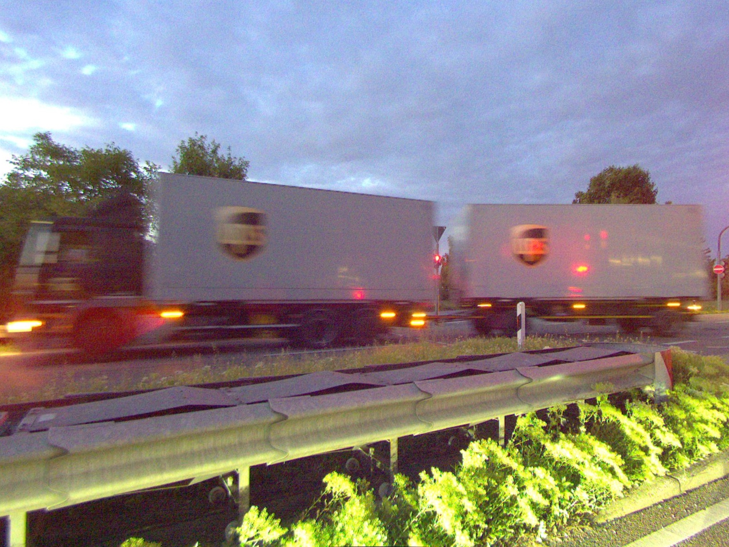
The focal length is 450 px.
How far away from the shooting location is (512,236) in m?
13.6

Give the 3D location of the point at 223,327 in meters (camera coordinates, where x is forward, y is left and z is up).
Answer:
(10.50, 3.27, -1.19)

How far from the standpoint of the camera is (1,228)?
15.8m

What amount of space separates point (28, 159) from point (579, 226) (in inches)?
718

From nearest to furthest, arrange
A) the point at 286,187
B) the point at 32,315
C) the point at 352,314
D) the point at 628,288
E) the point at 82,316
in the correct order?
the point at 82,316
the point at 286,187
the point at 352,314
the point at 628,288
the point at 32,315

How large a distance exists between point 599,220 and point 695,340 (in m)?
4.15

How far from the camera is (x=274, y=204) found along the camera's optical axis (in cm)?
1114

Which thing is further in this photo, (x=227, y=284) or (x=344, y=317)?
(x=344, y=317)

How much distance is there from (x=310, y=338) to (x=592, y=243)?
8.98 meters

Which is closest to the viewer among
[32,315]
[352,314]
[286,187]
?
[286,187]

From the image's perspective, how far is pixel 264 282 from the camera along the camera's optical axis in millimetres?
10897

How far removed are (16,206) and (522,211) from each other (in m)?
17.1

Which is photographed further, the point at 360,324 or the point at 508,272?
the point at 508,272

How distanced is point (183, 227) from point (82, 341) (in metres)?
3.06

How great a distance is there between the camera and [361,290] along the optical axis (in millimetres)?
11852

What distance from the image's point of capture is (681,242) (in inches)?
533

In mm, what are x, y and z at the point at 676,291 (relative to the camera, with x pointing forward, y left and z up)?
(13406, -9584, -519)

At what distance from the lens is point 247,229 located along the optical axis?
1082cm

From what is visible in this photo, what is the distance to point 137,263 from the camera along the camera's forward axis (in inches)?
390

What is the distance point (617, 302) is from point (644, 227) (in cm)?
238

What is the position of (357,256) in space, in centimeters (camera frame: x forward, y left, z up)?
(1187, 18, 44)

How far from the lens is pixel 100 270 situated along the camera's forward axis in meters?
9.72

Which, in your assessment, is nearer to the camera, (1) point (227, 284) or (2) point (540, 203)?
(1) point (227, 284)
